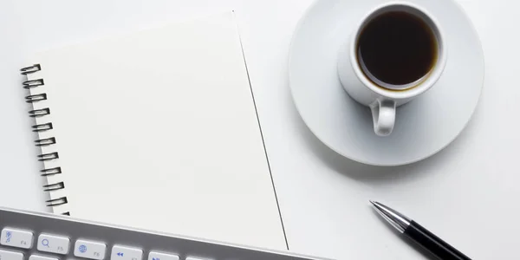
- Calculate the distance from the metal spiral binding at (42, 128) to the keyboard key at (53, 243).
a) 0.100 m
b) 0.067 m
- a)
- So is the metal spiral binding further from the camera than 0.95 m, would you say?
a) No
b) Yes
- a)
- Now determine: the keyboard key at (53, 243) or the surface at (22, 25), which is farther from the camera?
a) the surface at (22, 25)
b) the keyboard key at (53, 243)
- a)
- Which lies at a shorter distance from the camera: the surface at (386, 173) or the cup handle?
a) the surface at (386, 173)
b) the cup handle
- b)
